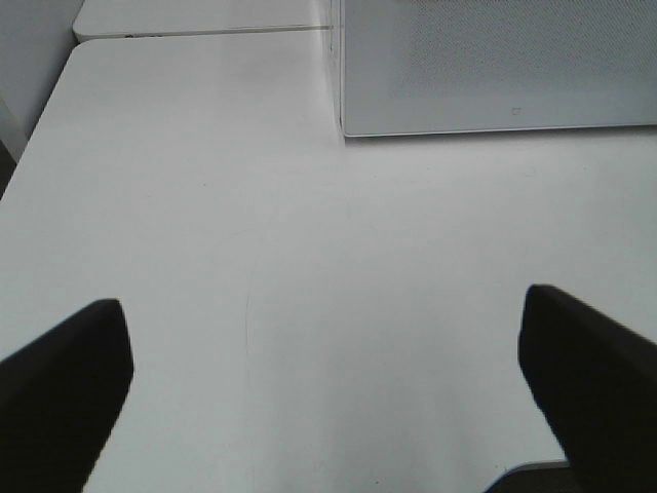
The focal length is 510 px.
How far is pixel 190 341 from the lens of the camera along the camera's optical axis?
40.3cm

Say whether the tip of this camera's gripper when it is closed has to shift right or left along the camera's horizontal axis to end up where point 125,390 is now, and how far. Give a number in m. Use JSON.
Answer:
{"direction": "left", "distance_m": 0.047}

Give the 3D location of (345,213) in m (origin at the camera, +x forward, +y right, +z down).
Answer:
(0.486, 0.018, -0.011)

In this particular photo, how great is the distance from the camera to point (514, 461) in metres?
0.341

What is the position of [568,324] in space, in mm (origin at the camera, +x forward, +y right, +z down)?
(103, 49, 20)

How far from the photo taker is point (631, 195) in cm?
49.3

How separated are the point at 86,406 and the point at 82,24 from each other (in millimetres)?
756

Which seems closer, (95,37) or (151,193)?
(151,193)

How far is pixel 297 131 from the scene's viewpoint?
0.564 meters

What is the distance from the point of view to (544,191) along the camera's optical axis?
0.498 metres

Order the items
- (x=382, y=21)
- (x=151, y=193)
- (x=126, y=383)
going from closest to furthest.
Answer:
1. (x=126, y=383)
2. (x=382, y=21)
3. (x=151, y=193)

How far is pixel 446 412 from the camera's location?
1.190 ft

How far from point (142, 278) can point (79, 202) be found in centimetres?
12.3

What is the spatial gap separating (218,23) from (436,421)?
0.600 metres

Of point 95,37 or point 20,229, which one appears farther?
point 95,37

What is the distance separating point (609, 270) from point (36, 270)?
0.497m

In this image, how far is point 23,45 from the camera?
579mm

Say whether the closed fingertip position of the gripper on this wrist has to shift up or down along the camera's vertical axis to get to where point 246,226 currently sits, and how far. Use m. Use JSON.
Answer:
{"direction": "up", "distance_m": 0.029}

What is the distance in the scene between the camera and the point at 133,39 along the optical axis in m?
0.695

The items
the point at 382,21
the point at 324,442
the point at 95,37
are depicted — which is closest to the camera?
the point at 324,442

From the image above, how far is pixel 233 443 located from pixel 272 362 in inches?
2.48

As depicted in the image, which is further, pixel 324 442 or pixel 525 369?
pixel 324 442

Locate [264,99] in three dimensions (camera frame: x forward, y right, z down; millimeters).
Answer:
(604, -74, -149)

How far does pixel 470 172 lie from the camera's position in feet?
1.699

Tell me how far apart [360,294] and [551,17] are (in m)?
0.292

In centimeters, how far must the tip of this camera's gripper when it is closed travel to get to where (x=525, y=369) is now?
4.8

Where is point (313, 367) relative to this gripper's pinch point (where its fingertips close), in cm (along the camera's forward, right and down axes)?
(26.6, -1.0, 7.7)
